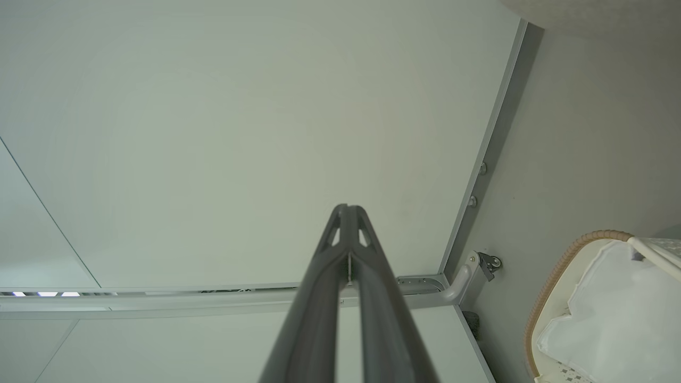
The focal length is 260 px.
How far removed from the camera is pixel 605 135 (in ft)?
1.430

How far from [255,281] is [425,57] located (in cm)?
83.0

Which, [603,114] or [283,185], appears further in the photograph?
[283,185]

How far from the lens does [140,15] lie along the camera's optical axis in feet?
1.569

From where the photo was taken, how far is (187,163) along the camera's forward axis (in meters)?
0.640

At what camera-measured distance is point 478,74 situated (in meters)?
0.582

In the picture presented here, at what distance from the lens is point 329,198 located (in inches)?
28.86

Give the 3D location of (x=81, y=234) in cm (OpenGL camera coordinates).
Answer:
(-74.4, -12.7, -72.5)

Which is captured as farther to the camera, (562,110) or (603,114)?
(562,110)

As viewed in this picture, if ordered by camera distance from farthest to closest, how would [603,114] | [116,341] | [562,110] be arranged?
[116,341] > [562,110] > [603,114]

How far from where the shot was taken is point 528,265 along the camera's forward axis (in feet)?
2.030

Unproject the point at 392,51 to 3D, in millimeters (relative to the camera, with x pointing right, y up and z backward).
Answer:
(111, 294, -548)

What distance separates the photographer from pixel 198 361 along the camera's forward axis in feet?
2.161

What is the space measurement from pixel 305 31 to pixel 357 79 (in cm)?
14.2

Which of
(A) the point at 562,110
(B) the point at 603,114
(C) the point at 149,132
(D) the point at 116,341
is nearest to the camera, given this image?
(B) the point at 603,114

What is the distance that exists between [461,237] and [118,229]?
1078 millimetres

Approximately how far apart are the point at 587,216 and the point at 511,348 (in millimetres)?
420

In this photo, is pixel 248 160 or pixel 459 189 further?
pixel 459 189

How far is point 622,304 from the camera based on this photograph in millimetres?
356

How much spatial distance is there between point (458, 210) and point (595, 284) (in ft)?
1.415

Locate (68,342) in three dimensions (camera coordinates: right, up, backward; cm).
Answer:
(-74.2, -41.4, -67.0)

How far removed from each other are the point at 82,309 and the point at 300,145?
0.841m

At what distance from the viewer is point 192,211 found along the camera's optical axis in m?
0.715
